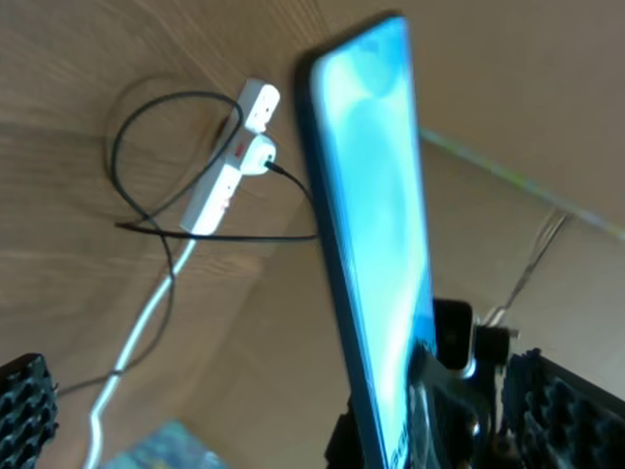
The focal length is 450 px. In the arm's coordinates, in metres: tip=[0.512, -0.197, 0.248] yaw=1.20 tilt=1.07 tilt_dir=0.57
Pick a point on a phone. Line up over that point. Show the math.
Phone: pixel (354, 78)
Where the gripper would land: left of the picture
Offset right in the picture ~ 0.069 m
Offset up in the picture ~ 0.020 m
Picture right, in the arm's axes = (cos(yaw), sin(yaw)) = (cos(1.20), sin(1.20)) = (0.362, 0.932)
Picture up, in the arm's axes = (-sin(yaw), cos(yaw)) = (-0.932, 0.362)
Move = offset right * picture right + offset up * picture up = 0.069 * (0.362, 0.932) + 0.020 * (-0.932, 0.362) = (0.006, 0.072) m
New position = tip + move = (0.512, -0.197) + (0.006, 0.072) = (0.518, -0.125) m
Distance to move = sqrt(0.006**2 + 0.072**2) = 0.072 m
Lined up to begin with (within 0.02 m)? 0.072 >= 0.02, so no
